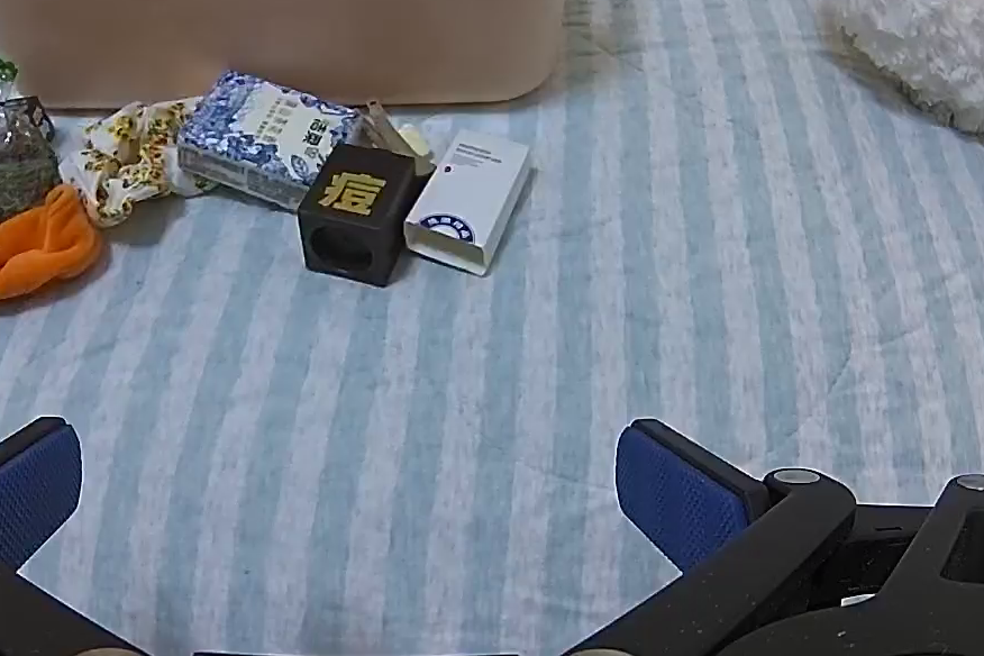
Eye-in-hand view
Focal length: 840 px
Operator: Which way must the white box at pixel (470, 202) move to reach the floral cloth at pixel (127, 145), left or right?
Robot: left
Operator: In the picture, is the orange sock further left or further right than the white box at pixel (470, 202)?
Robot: left
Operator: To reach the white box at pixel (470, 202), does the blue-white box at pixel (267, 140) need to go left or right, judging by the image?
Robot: right
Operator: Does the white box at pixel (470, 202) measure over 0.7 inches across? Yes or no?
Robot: Yes.
